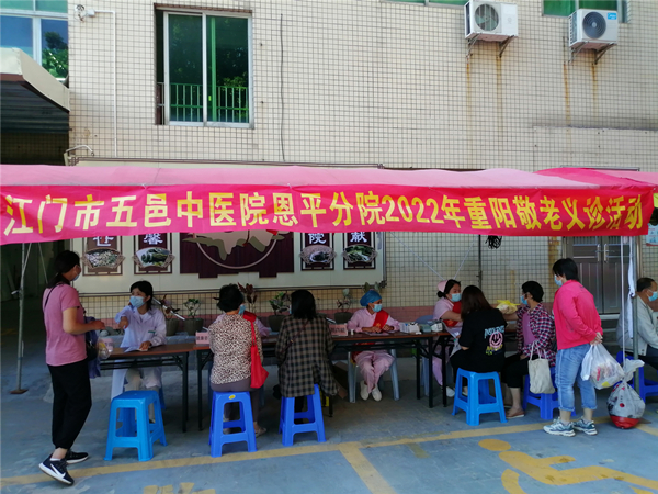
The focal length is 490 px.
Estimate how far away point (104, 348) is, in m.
3.925
